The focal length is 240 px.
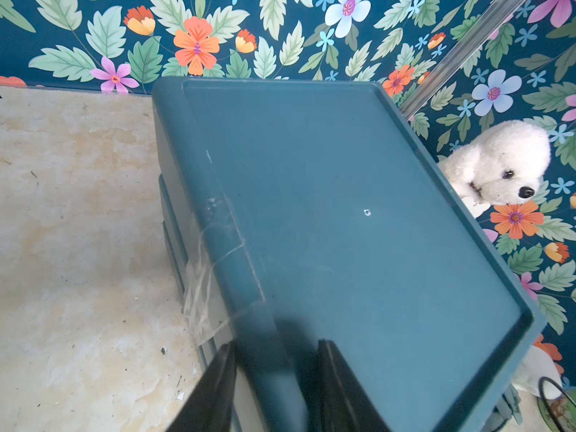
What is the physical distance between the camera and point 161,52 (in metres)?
0.376

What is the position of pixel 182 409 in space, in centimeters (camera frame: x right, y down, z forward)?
(-3.0, 5.1, 6.6)

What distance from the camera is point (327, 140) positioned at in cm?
15.9

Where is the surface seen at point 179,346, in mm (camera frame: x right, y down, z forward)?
(-119, 134, 259)

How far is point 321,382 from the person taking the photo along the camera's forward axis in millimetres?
85

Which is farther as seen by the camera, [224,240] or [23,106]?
[23,106]

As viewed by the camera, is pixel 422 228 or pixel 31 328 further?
pixel 31 328

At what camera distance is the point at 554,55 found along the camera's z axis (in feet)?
1.594

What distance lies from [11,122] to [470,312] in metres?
0.508

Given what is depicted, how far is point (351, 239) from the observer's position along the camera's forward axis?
0.428 ft

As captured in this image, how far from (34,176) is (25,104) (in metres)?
0.113

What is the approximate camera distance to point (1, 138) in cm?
28.0

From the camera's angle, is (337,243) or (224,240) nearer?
(224,240)

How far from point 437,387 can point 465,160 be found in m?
0.423

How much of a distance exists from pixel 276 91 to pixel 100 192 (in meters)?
0.271

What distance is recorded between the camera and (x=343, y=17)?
444 millimetres

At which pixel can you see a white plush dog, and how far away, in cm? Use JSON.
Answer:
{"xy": [499, 164], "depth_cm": 39.6}

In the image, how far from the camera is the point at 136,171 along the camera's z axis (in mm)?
328
